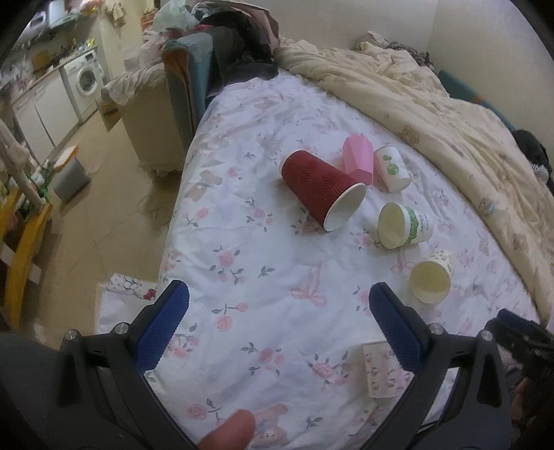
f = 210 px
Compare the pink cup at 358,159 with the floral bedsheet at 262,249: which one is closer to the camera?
floral bedsheet

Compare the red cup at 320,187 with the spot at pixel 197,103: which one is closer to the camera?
red cup at 320,187

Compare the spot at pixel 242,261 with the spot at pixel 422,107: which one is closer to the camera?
spot at pixel 242,261

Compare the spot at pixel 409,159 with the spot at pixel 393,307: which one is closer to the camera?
spot at pixel 393,307

